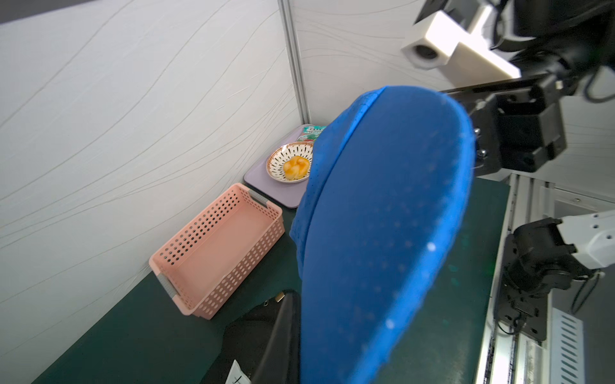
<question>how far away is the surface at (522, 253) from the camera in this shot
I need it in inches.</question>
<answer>roughly 15.1 inches</answer>
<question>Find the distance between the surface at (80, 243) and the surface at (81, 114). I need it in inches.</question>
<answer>roughly 10.0 inches</answer>
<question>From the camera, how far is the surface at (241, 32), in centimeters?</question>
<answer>roughly 61.1 centimeters</answer>
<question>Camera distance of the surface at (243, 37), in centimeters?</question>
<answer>roughly 61.8 centimeters</answer>
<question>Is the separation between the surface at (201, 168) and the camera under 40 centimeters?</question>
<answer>nope</answer>
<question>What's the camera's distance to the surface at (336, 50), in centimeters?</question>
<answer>roughly 69.4 centimeters</answer>
